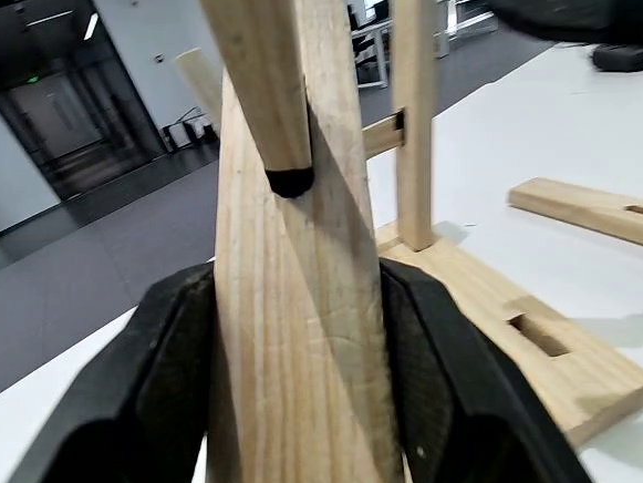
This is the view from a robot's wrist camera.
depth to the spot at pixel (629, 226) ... 25.6 centimetres
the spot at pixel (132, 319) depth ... 6.8 centimetres
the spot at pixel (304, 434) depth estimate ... 7.1 centimetres
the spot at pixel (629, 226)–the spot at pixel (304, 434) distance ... 30.7 centimetres
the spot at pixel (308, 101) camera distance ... 9.8 centimetres
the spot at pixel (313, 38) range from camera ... 10.7 centimetres
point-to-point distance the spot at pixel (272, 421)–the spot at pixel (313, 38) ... 10.8 centimetres
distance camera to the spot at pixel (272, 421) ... 7.2 centimetres
